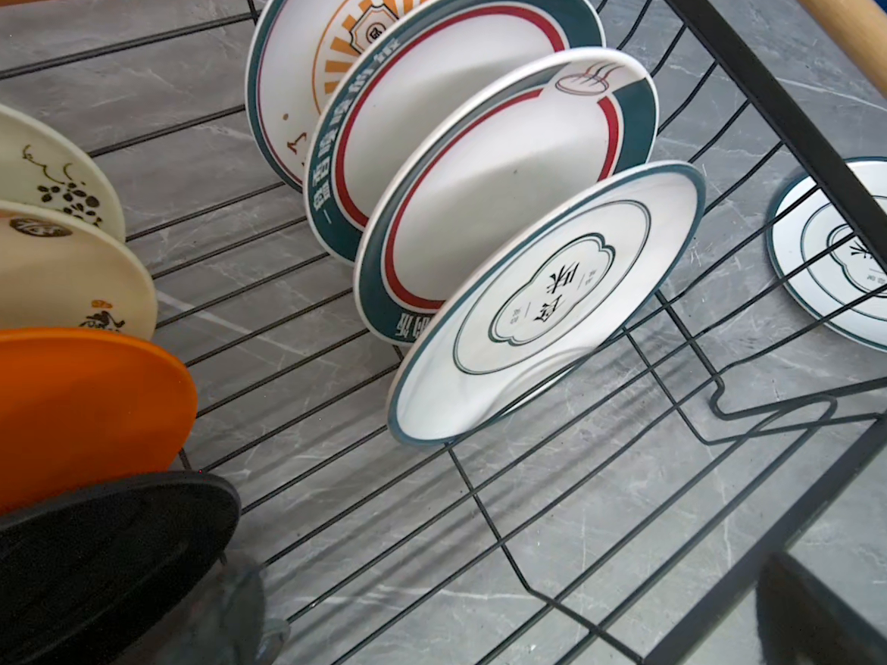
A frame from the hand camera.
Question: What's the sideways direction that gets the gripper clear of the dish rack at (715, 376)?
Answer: left

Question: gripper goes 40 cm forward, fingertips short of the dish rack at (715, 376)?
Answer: no

